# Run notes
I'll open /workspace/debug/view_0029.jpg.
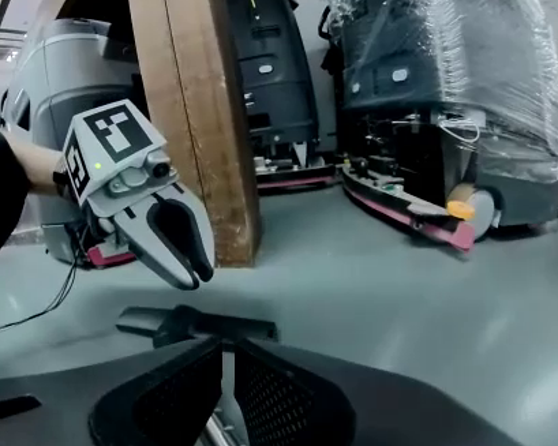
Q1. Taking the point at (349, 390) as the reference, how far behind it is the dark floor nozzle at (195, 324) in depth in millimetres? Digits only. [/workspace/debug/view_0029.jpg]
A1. 189

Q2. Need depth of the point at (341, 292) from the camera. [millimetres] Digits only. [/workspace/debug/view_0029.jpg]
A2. 354

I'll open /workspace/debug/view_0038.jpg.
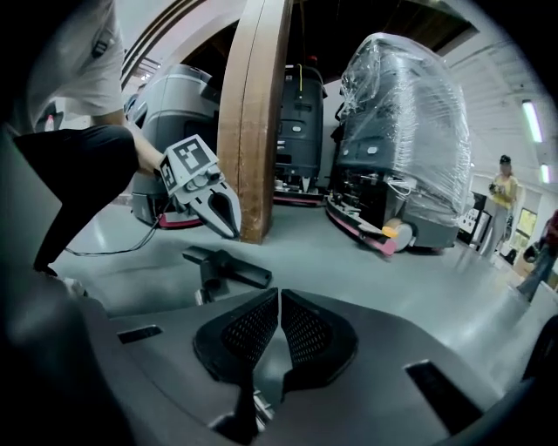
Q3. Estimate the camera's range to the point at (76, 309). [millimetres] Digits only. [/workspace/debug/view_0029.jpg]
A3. 271

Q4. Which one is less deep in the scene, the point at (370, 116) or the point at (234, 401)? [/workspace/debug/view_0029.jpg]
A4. point at (234, 401)

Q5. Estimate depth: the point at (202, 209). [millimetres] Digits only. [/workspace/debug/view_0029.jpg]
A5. 225

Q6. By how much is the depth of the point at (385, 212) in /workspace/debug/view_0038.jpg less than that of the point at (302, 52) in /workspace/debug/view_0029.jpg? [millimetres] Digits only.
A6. 312

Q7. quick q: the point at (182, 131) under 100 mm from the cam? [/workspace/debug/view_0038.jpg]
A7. no

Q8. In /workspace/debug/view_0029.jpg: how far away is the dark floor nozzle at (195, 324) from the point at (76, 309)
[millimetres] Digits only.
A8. 307

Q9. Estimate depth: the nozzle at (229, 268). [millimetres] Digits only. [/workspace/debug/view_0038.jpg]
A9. 285

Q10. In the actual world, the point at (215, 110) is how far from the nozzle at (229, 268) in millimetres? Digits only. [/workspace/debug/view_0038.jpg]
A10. 640

